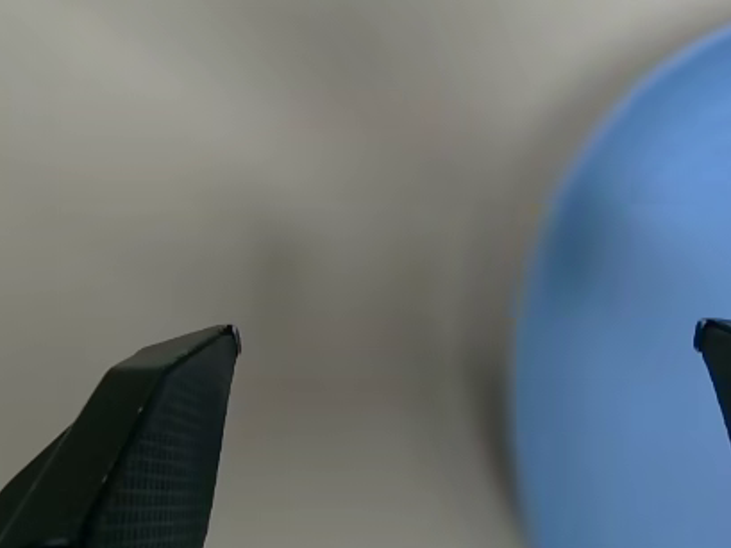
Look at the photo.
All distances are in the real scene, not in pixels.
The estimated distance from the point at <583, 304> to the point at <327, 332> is 6 cm.
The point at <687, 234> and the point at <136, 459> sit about 14 cm from each other.
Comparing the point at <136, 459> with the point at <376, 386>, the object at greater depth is the point at <376, 386>.
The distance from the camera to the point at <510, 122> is 17 cm.
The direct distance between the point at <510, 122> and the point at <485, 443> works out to 8 cm.
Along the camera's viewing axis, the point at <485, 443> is 15 cm out.
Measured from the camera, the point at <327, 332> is 16 cm away.
